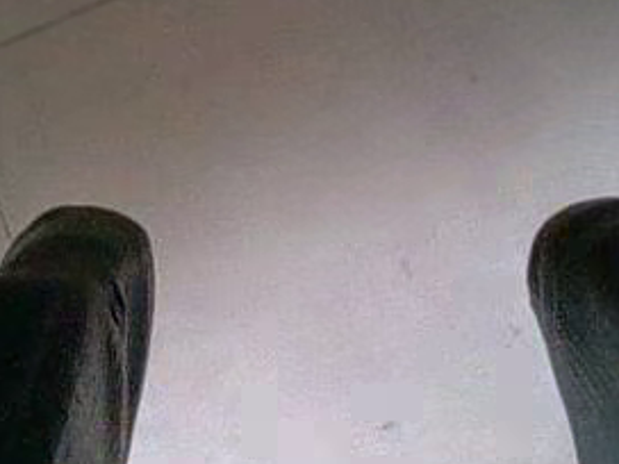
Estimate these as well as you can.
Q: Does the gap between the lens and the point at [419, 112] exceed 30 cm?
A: yes
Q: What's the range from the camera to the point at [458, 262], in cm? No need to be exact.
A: 62 cm
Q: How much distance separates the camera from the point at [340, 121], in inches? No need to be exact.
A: 24 in
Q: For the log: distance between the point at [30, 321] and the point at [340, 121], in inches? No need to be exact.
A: 22 in
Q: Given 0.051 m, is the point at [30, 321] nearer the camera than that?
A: no
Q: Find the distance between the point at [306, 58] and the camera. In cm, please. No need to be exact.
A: 62 cm
